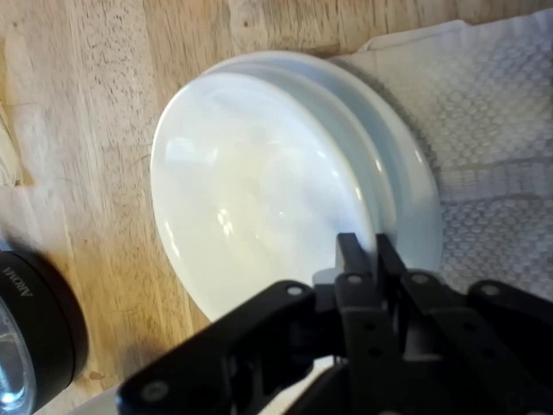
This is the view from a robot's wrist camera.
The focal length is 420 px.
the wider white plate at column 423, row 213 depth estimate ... 0.190 m
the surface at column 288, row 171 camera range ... 0.201 m
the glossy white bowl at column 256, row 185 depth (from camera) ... 0.215 m
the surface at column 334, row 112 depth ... 0.176 m
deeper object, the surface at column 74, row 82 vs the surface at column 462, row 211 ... the surface at column 74, row 82
